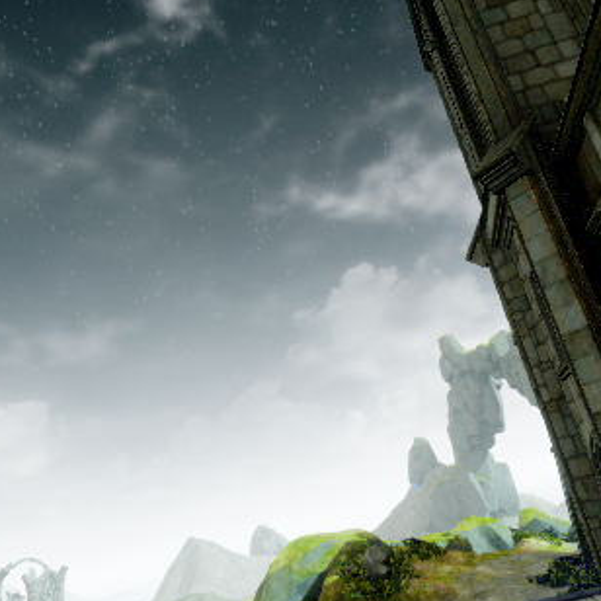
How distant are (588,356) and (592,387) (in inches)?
18.0

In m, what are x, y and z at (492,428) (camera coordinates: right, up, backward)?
(24.70, -15.47, -81.44)

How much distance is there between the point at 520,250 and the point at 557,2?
5.03 m

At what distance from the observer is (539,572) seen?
84.8 ft

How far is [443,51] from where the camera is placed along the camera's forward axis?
50.1ft

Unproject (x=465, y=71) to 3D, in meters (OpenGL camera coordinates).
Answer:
(3.36, 4.68, -11.97)

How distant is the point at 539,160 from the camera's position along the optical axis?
10517 millimetres

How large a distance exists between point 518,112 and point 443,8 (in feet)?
10.0

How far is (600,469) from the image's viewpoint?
1168 cm

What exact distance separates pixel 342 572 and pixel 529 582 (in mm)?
6973

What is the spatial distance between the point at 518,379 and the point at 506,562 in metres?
49.9

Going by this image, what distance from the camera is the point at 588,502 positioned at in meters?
12.4

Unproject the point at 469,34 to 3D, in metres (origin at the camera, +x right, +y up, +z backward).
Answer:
(3.39, 5.36, -11.72)

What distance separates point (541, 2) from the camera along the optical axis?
460 inches

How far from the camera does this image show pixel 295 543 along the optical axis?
97.7ft

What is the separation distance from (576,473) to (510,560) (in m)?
17.3

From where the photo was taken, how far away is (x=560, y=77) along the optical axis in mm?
11166

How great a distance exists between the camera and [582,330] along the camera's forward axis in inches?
376
